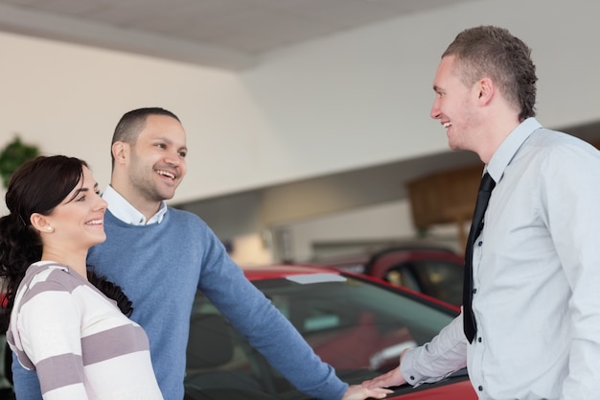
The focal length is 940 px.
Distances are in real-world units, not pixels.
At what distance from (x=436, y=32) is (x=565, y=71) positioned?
1035 millimetres

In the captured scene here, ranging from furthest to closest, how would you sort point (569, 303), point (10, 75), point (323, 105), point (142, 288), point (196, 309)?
point (10, 75) → point (323, 105) → point (196, 309) → point (142, 288) → point (569, 303)

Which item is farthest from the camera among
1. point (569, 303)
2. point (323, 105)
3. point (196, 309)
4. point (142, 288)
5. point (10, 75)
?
point (10, 75)

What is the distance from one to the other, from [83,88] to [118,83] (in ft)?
1.69

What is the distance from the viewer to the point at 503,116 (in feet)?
6.58

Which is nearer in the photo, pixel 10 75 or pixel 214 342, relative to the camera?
pixel 214 342

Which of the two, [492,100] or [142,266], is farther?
[142,266]

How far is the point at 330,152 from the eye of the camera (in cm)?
815

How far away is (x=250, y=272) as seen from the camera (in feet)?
11.2

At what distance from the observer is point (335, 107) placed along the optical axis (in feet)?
26.2

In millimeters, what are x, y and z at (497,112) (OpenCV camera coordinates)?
(421, -186, 2006)

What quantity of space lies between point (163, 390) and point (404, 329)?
49.6 inches

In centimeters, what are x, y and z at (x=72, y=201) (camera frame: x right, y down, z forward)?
(-54, 0, 225)

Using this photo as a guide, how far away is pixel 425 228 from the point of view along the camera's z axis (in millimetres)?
14039

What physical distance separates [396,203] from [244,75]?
13.6m

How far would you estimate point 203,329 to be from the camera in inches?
133

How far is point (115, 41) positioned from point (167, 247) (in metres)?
4.61

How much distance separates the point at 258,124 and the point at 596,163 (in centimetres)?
673

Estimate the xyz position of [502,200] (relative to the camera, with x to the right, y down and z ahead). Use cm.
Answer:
(42, 0, 193)

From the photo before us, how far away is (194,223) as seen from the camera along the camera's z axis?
279 centimetres

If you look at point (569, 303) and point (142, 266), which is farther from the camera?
point (142, 266)

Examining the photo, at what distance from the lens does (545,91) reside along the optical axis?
696 centimetres

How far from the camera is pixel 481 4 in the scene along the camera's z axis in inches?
281
